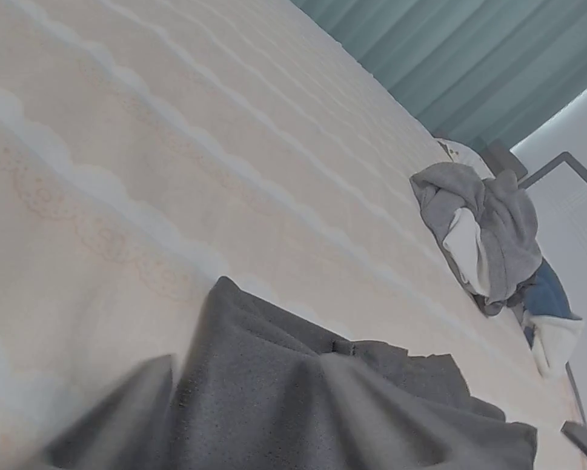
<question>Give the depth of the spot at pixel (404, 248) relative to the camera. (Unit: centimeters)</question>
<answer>Around 30.3 cm.</answer>
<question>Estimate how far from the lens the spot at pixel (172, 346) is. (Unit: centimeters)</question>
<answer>Around 10.3 cm.</answer>
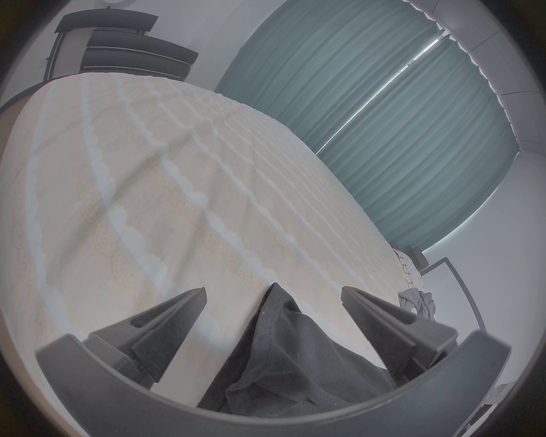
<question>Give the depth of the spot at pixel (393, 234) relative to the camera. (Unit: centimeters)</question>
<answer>Around 140.2 cm.</answer>
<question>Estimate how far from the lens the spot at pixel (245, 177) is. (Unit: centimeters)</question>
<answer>Around 22.7 cm.</answer>
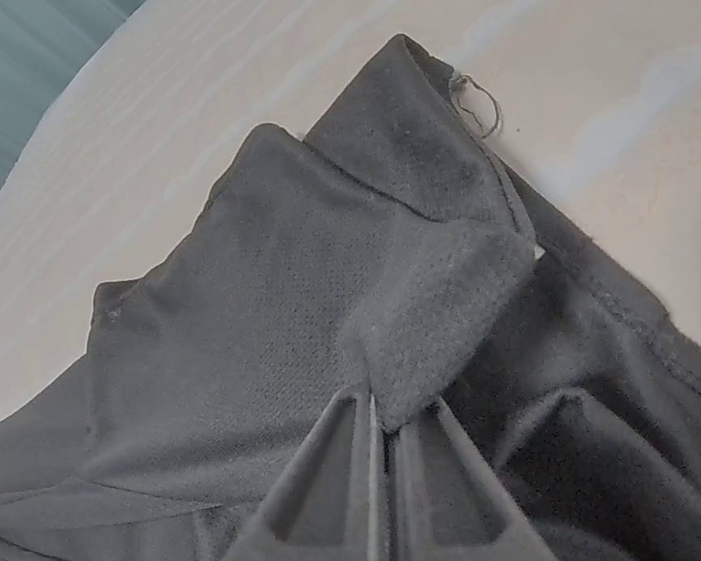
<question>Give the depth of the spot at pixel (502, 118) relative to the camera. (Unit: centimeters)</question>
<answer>Around 12.8 cm.</answer>
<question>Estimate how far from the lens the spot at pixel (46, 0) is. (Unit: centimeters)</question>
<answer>Around 114.4 cm.</answer>
